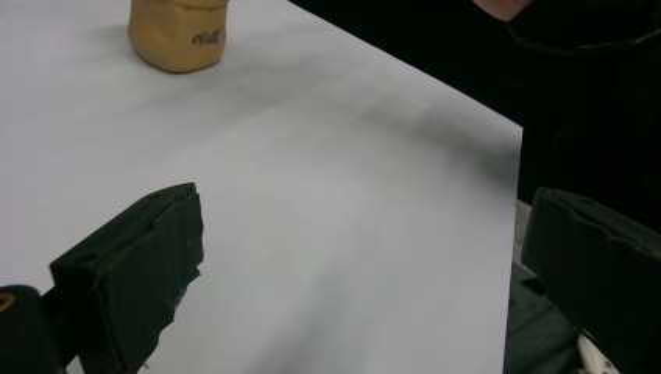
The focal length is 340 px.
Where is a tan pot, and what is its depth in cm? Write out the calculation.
Location: (178, 35)
Endpoints: (130, 36), (225, 36)
Apparent size = 225 - 130 = 95 px
True size: about 8.0 cm
Distance from the camera = focal length * true size / apparent size = 340 * 8.0 / 95 = 28.6 cm
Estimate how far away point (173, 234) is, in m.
0.078
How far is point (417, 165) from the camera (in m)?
0.324
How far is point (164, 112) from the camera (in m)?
0.260
